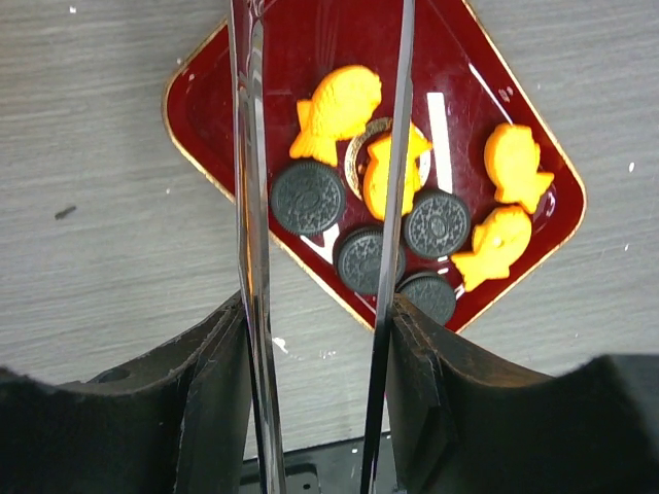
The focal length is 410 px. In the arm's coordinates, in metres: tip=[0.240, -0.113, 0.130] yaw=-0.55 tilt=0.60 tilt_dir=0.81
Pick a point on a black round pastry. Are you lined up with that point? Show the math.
Black round pastry: at (307, 195)
Going straight down, the gripper lands at: (299, 231)
Error right in the image ≈ 0.005 m
Error up in the image ≈ 0.022 m
Image right, in the arm's axes = (cos(yaw), sin(yaw)) = (cos(-0.55), sin(-0.55)) = (0.853, -0.523)
Image up, in the arm's axes = (-sin(yaw), cos(yaw)) = (0.523, 0.853)
Move = error right × image right + error up × image up = 0.005 × (0.853, -0.523) + 0.022 × (0.523, 0.853) = (0.016, 0.016) m
New position = tip + move = (0.240, -0.113) + (0.016, 0.016) = (0.256, -0.097) m
Distance to move = √(0.016² + 0.016²) = 0.023 m
Lined up (within 0.02 m)? 0.023 ≥ 0.02, so no
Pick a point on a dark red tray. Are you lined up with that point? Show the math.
Dark red tray: at (314, 38)
Going straight down, the gripper lands at: (299, 231)
Error right in the image ≈ 0.012 m
Error up in the image ≈ 0.109 m
Image right, in the arm's axes = (cos(yaw), sin(yaw)) = (cos(-0.55), sin(-0.55)) = (0.853, -0.523)
Image up, in the arm's axes = (-sin(yaw), cos(yaw)) = (0.523, 0.853)
Move = error right × image right + error up × image up = 0.012 × (0.853, -0.523) + 0.109 × (0.523, 0.853) = (0.067, 0.087) m
New position = tip + move = (0.240, -0.113) + (0.067, 0.087) = (0.307, -0.026) m
Distance to move = √(0.067² + 0.087²) = 0.110 m
Lined up (within 0.02 m)? 0.110 ≥ 0.02, so no
